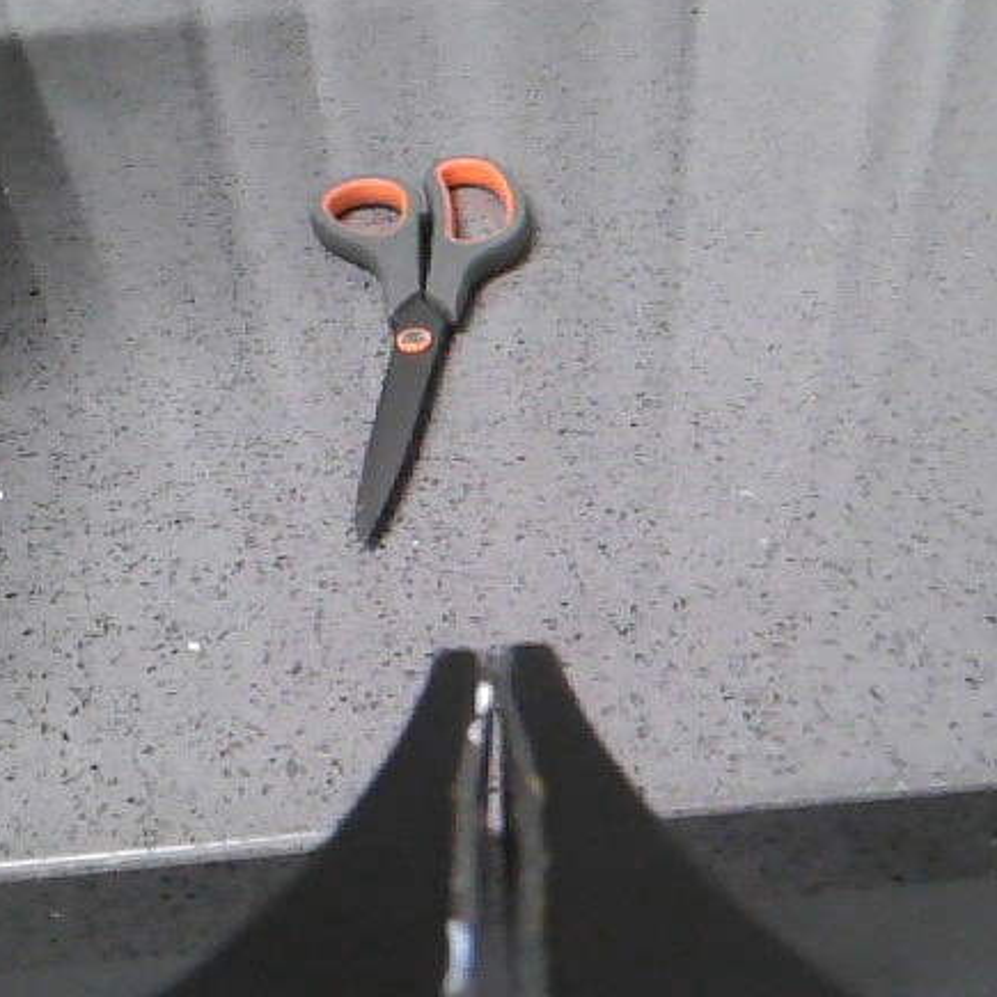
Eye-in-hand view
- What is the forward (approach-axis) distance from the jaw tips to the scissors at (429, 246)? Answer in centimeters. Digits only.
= 28.9
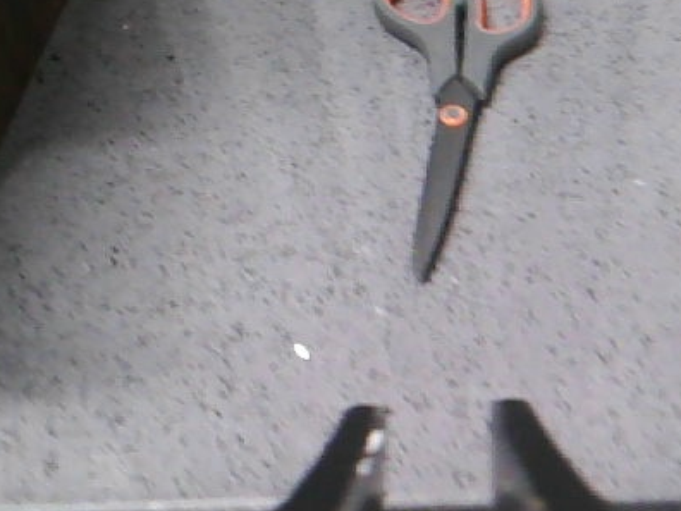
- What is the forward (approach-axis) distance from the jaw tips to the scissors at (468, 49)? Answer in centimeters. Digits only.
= 27.6
